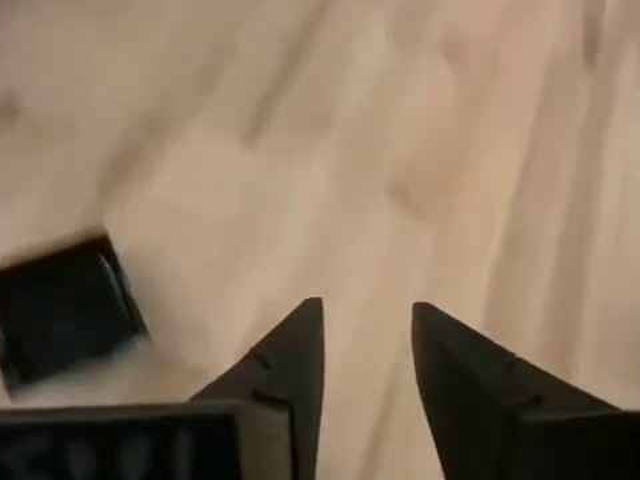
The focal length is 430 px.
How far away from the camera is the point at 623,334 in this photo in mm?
362

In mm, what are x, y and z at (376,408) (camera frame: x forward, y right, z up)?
(278, 37, -110)

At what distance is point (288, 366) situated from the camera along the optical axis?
0.231 ft

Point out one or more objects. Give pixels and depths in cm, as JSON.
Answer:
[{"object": "small square plate", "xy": [56, 307], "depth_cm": 23.1}]

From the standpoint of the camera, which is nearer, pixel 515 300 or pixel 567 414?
pixel 567 414

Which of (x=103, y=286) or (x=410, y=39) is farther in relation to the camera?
(x=410, y=39)

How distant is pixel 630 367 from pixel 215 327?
0.343m

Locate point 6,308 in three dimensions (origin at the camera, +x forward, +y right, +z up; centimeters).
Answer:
(22.1, -15.9, -3.5)

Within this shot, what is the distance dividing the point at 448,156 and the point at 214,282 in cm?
21.6

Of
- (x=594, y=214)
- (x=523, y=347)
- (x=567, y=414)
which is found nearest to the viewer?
(x=567, y=414)

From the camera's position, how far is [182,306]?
0.260 m

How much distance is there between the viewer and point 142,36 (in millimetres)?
302

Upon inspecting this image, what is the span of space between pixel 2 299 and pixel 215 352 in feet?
0.366

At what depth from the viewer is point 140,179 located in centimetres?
27.4

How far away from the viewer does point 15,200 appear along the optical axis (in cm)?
24.9

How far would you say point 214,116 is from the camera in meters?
0.302

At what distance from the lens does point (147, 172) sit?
10.89 inches

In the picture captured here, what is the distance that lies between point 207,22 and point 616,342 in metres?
0.420
